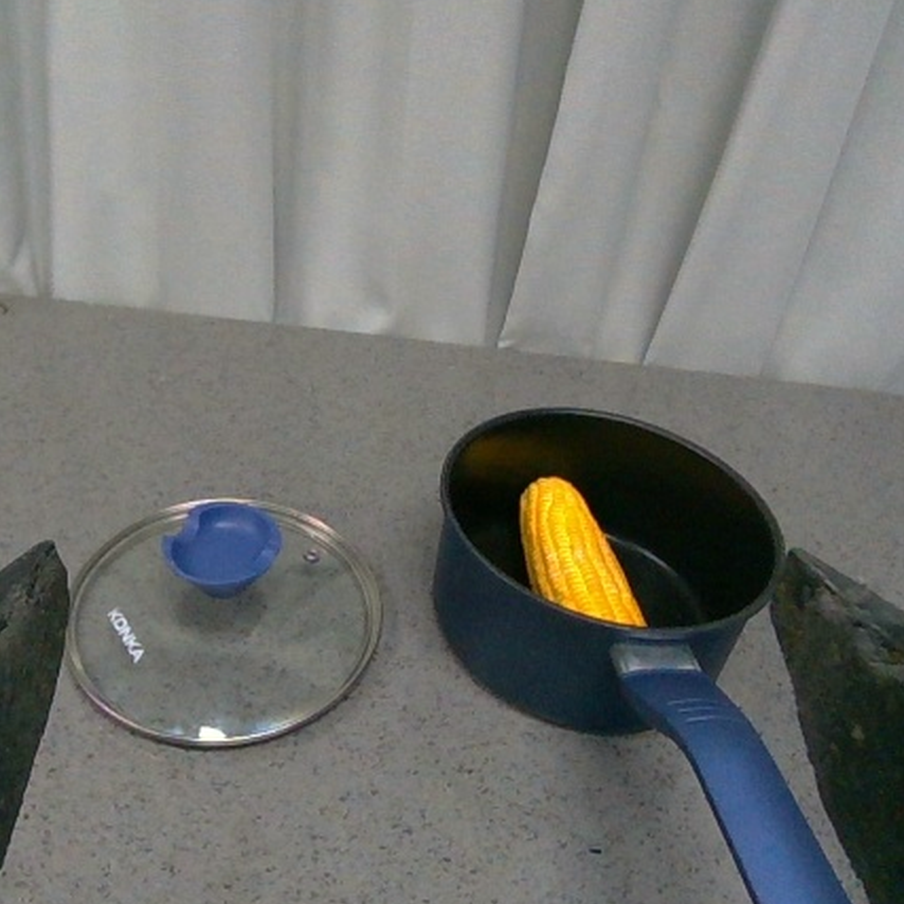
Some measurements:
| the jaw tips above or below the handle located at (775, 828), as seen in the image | Above. |
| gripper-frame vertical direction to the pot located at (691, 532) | Down. |
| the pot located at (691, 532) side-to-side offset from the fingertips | Right: 19.2 centimeters. |
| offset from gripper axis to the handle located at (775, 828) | Right: 12.9 centimeters, down: 17.8 centimeters. |
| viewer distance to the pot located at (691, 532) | 47.8 centimeters. |
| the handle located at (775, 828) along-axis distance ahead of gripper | 8.6 centimeters. |
